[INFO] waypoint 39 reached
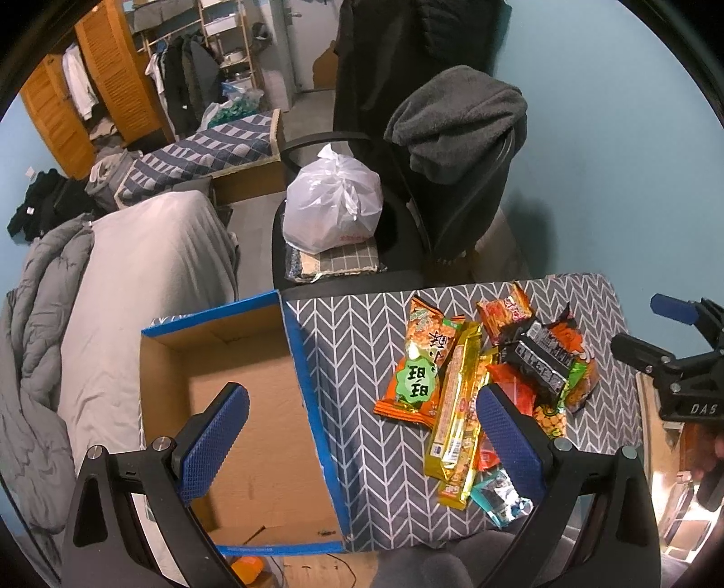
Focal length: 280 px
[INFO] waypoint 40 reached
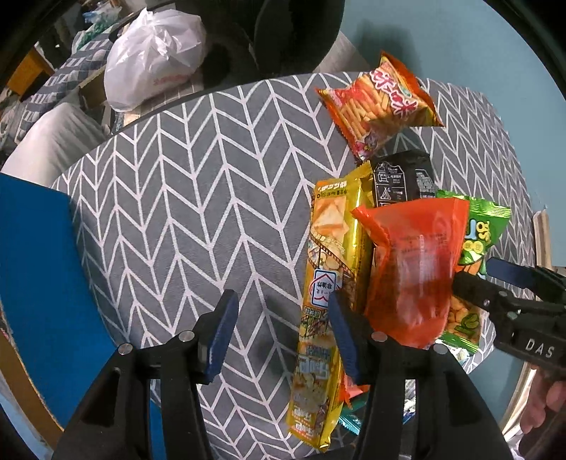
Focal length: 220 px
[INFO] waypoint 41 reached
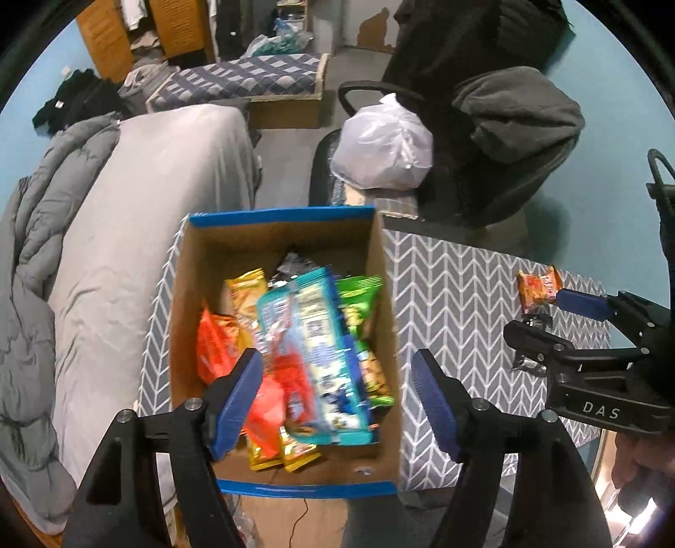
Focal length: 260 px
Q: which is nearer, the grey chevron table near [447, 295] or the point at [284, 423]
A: the point at [284, 423]
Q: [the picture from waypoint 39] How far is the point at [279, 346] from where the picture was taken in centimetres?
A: 39.7 centimeters
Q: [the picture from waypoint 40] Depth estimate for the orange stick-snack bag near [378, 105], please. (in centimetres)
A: 12.1 centimeters
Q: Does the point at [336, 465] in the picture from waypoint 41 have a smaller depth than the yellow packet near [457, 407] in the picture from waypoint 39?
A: yes
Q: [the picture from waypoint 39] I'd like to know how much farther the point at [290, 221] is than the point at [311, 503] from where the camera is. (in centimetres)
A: 34.6 centimeters
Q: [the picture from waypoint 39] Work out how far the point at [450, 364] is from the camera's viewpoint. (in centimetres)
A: 35.7 centimeters
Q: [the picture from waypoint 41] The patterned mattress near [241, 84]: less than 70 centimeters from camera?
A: no
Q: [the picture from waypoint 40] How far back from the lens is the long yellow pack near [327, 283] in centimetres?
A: 12.8 centimeters
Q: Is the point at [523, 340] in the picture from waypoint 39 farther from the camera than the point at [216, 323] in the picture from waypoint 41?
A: yes
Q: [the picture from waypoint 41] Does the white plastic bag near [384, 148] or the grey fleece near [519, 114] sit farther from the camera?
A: the white plastic bag
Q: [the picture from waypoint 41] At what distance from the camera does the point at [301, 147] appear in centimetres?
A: 132.9 centimeters
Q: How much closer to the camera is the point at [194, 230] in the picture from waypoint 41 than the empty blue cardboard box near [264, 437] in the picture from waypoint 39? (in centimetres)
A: 6.8 centimeters
